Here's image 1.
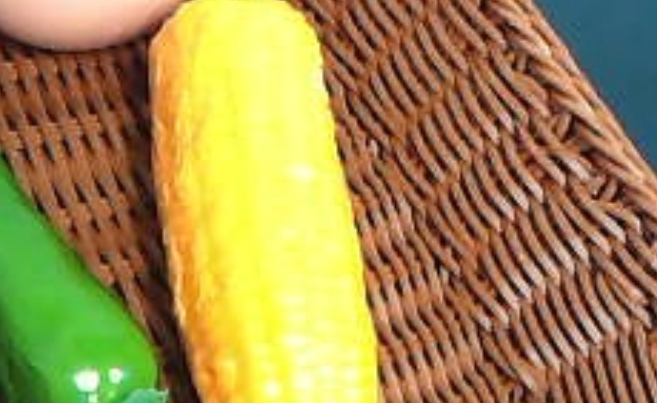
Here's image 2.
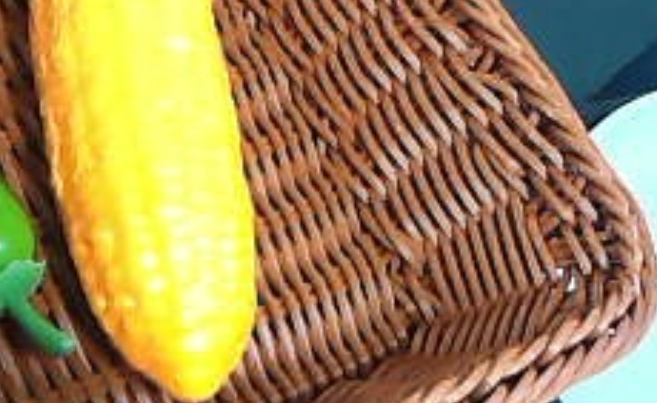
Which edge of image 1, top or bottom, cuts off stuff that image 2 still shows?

bottom

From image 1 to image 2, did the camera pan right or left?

right

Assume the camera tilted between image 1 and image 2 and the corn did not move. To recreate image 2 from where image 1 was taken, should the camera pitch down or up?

down

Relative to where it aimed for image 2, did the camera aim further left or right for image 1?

left

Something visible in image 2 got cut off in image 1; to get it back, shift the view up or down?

down

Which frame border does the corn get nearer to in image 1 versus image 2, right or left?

right

